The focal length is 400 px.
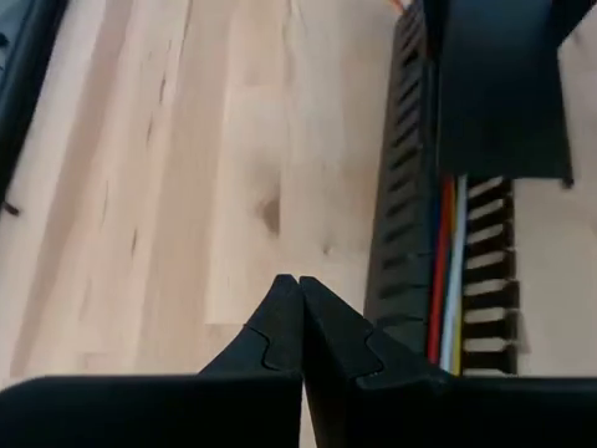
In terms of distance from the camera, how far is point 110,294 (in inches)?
10.01

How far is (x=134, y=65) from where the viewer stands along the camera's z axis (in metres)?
0.335

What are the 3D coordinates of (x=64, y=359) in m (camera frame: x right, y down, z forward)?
(-0.148, 0.085, 0.241)

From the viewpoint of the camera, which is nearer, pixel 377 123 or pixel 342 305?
pixel 342 305

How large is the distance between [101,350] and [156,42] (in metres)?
0.258

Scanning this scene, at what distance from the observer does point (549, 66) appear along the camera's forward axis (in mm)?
198

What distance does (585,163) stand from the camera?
24.9 centimetres

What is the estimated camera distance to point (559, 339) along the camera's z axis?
0.214 meters

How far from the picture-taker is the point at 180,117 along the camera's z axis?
0.305m

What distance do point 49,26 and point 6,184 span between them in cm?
17.2

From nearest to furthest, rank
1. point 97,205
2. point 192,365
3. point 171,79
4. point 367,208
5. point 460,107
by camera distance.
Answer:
point 460,107, point 192,365, point 367,208, point 97,205, point 171,79

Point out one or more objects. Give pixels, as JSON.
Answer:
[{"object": "cables", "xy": [455, 269]}]

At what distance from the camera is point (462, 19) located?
0.208 metres

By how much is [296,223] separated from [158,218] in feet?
0.317

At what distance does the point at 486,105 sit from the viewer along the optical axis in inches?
7.48

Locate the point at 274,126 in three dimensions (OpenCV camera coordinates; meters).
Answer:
(-0.018, -0.070, 0.289)

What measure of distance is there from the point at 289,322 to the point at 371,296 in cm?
15.4

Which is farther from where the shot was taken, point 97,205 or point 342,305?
point 97,205
